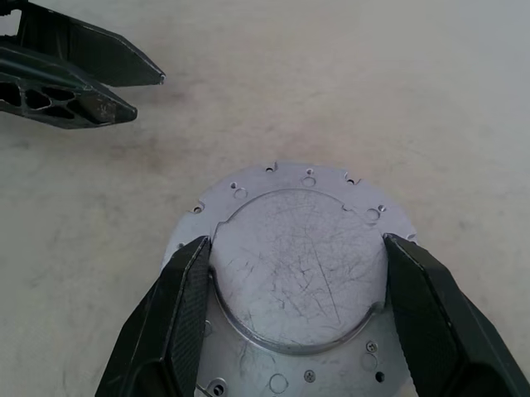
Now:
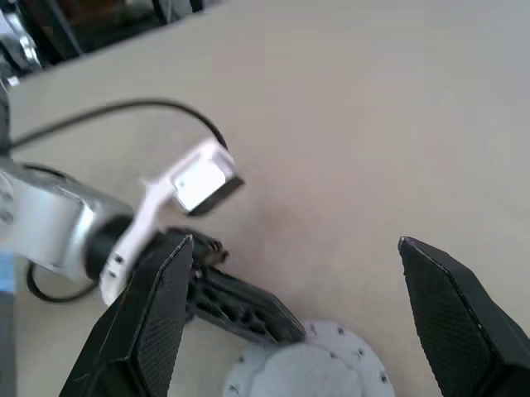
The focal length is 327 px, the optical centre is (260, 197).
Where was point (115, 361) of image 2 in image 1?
on the gripper
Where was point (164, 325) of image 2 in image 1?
on the gripper
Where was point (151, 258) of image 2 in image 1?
on the gripper
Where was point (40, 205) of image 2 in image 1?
out of view
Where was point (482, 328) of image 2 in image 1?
on the gripper
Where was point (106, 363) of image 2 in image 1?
on the gripper
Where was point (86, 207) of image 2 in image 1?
out of view
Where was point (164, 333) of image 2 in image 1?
on the gripper
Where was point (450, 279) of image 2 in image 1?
on the gripper
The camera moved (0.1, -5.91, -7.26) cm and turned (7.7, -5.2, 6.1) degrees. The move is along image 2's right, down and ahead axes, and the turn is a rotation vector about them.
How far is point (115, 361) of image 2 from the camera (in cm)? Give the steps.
Same point in image 1: it moves with the camera, so can't triangulate
Depth ≈ 5.8 cm
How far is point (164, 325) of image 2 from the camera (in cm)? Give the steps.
Same point in image 1: it moves with the camera, so can't triangulate
Depth ≈ 7.3 cm
